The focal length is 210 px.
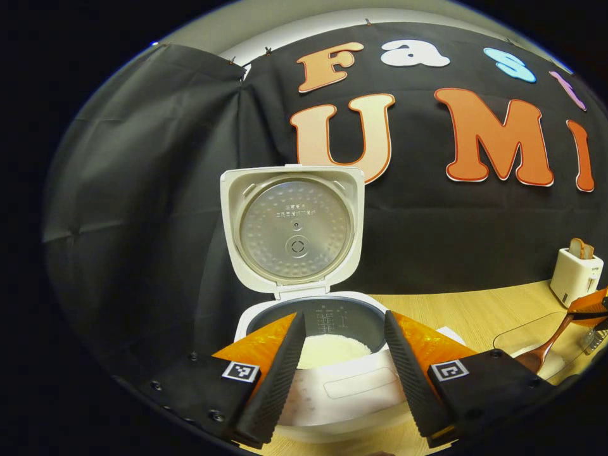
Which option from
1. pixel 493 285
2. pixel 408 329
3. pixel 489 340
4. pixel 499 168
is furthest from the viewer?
pixel 493 285

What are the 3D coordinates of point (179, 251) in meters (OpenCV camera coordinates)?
(-0.425, 0.085, 0.589)

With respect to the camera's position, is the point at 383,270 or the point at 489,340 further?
the point at 383,270

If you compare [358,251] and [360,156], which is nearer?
[358,251]

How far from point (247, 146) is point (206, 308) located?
725mm

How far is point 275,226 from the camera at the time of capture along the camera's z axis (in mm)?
346

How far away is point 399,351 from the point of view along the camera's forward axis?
86mm

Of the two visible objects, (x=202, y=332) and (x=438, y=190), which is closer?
(x=438, y=190)

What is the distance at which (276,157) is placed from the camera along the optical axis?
2.438ft

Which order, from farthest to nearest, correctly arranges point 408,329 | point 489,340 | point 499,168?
point 499,168 > point 489,340 > point 408,329

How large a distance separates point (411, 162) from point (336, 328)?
0.480 metres

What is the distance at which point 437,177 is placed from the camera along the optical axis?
0.415 m

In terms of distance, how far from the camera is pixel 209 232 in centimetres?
67.8

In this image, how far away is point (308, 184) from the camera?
332 mm

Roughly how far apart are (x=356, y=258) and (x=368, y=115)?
438 millimetres

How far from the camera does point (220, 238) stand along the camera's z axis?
2.306ft

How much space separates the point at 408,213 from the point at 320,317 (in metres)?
0.366

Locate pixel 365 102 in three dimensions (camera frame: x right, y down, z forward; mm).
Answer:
(156, -415, 460)

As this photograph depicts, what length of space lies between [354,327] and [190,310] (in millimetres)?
565

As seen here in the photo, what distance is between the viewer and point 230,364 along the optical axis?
0.225 feet

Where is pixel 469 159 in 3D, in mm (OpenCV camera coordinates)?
(400, -201, 352)

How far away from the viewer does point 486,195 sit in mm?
362

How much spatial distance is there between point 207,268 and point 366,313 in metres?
0.566
